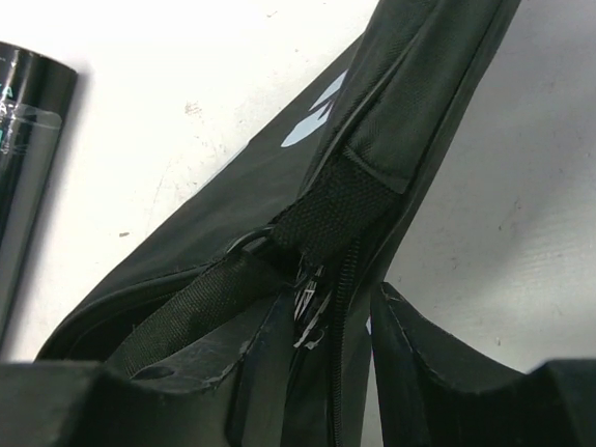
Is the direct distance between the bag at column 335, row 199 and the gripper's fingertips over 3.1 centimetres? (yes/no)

Yes

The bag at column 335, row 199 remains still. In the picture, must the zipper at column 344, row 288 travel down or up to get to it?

up

